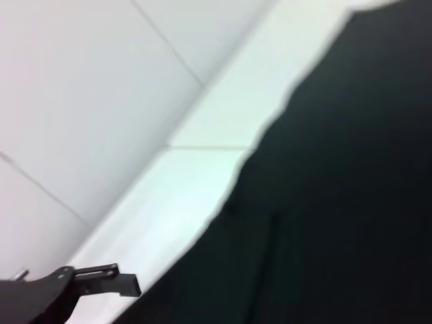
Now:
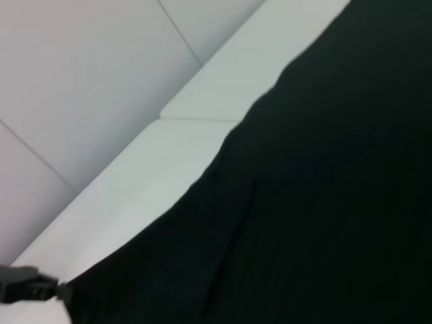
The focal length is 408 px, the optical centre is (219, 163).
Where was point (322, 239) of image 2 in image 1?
[351, 279]
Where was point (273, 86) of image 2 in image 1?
[282, 111]
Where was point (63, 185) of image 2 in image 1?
[75, 221]
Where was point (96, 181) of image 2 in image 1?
[108, 217]
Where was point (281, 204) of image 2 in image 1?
[303, 240]
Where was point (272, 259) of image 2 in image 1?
[299, 302]
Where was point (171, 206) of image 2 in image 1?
[188, 244]
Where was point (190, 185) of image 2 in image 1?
[206, 220]
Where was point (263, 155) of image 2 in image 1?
[279, 186]
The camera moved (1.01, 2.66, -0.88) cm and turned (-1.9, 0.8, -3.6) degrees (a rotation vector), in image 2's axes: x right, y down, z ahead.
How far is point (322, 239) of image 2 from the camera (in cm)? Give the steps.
Match in image 1: (351, 279)
Lens distortion: small
Without the rotation = (351, 279) rotated by (1.9, -0.8, 3.6) degrees = (337, 272)
Shift in y = 272 - 239 = 33 px
Pixels from centre = 272 - 163 = 109 px
Depth = (focal length · move down - pixels from centre · move ahead) / shift = (408 · 2.66 - 109 · (-0.88)) / 33 = (1085.28 - (-95.92)) / 33 = 1181.2 / 33 = 35.8 cm
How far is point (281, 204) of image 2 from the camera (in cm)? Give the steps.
Match in image 1: (303, 240)
Lens distortion: small
Without the rotation = (303, 240) rotated by (1.9, -0.8, 3.6) degrees = (292, 231)
Shift in y = 231 - 204 = 27 px
Pixels from centre = 231 - 163 = 68 px
Depth = (focal length · move down - pixels from centre · move ahead) / shift = (408 · 2.66 - 68 · (-0.88)) / 27 = (1085.28 - (-59.84)) / 27 = 1145.12 / 27 = 42.4 cm
